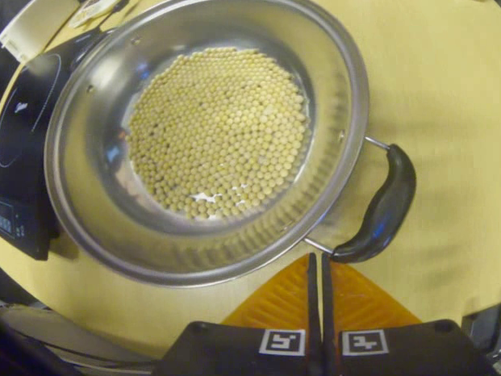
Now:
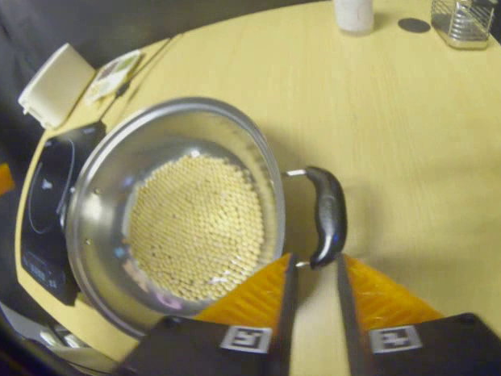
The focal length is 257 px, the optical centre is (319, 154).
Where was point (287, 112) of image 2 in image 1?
hidden
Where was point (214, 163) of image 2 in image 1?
[242, 55]
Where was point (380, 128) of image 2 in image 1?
[406, 39]
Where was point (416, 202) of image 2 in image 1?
[446, 98]
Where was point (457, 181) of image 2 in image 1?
[474, 87]
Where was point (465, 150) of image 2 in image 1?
[476, 67]
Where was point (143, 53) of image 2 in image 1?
out of view
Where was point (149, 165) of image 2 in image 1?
[162, 59]
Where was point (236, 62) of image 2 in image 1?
out of view
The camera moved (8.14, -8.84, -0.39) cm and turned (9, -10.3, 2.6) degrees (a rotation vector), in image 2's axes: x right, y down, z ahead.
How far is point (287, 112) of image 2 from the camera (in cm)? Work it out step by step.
Match in image 1: hidden, so can't triangulate
Depth ~ 30.9 cm
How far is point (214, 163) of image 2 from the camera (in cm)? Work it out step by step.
Match in image 1: (242, 55)
Lens distortion: too large to triangulate
Depth ~ 28.0 cm
